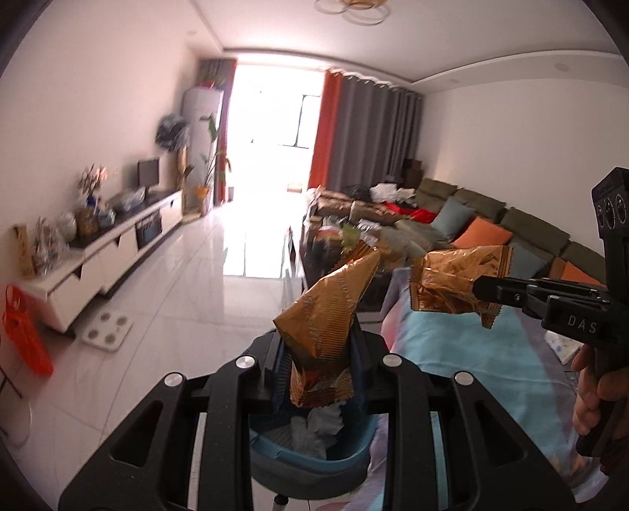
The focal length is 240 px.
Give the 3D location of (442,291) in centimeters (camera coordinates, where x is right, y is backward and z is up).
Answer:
(10.2, -17.6, -3.0)

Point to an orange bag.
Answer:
[24, 330]

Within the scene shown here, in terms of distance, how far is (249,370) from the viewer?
0.072 m

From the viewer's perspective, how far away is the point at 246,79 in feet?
10.145

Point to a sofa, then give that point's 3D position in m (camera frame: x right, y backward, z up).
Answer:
(511, 224), at (1.707, -1.584, 0.267)

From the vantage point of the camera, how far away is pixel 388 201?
2.931 m

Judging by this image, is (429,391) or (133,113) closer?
(429,391)

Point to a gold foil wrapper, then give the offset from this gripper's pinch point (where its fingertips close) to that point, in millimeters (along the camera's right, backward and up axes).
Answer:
(330, 307), offset (6, 40, 15)

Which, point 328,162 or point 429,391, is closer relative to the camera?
point 429,391

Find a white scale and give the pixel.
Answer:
[108, 326]

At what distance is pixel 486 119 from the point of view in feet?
6.517

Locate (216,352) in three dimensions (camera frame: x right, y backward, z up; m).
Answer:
(-0.492, -1.049, -0.478)

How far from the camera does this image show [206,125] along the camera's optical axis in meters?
2.671

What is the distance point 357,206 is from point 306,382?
188.9cm

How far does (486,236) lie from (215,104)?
3.557 m

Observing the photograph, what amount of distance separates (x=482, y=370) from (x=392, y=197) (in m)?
2.940

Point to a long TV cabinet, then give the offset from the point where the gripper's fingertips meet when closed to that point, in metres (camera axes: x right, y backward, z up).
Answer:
[118,252], offset (-1.385, -1.133, 0.055)

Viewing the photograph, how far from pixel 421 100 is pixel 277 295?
3941mm

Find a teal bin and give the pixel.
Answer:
[275, 460]

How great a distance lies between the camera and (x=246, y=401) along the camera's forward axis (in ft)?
0.205

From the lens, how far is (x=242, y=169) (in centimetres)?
388.4

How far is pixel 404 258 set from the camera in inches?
47.19

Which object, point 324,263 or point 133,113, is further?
point 133,113
